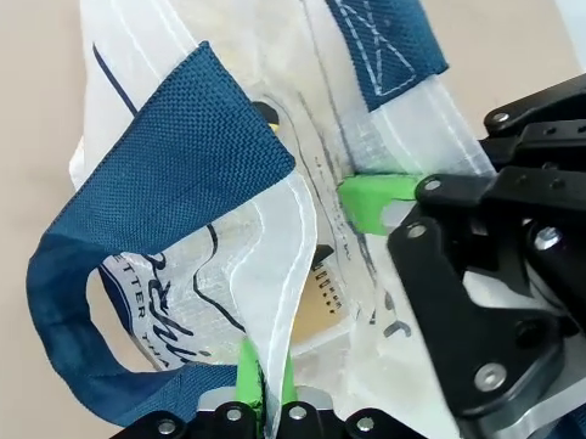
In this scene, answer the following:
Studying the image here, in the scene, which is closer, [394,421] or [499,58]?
[394,421]

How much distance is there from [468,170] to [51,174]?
329 millimetres

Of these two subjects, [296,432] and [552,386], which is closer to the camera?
[552,386]

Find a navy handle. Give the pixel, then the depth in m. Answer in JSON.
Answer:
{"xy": [178, 169], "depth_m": 0.114}

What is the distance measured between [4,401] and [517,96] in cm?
65.2

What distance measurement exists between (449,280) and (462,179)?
3.4cm

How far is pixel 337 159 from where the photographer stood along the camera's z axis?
0.155 m

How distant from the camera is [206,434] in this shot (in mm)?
94

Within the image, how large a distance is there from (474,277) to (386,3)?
75 millimetres

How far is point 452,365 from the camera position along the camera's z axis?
6.8cm

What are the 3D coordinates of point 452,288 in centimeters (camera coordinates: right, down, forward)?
(3.2, 1.3, 8.2)

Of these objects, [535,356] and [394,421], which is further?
[394,421]

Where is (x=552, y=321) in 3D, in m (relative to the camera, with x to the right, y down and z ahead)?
(0.044, 0.017, 0.063)

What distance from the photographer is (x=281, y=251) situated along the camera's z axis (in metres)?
0.120

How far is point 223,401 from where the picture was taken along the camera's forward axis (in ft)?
0.348

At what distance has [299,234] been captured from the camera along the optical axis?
11.7 cm

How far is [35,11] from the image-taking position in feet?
1.017

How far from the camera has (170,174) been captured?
4.55 inches
